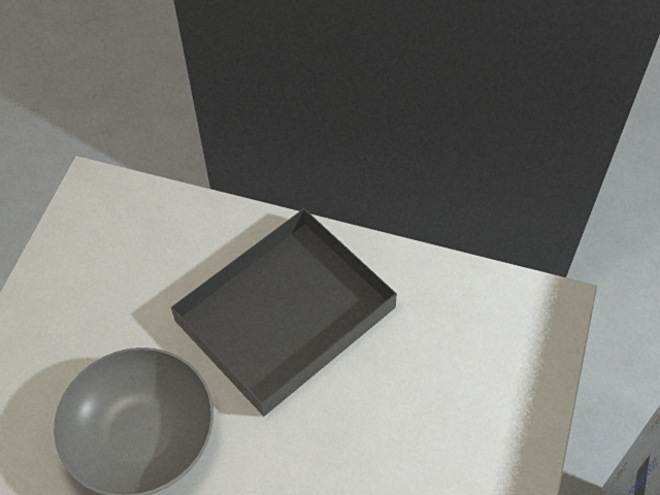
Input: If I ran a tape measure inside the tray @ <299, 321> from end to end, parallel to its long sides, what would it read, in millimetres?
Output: Approx. 207 mm
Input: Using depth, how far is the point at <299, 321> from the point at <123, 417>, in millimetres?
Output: Approx. 234 mm
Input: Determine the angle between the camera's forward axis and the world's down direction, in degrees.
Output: Approx. 32 degrees
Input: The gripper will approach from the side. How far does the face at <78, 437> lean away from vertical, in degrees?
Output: Approx. 50 degrees
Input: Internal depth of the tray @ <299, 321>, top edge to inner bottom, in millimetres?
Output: Approx. 34 mm
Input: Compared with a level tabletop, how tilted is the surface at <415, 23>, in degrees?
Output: Approx. 90 degrees
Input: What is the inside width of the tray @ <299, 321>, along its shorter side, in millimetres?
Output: Approx. 164 mm
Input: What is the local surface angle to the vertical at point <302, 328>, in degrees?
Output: Approx. 90 degrees
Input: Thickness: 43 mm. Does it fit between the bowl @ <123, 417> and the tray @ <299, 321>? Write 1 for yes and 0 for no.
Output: 0
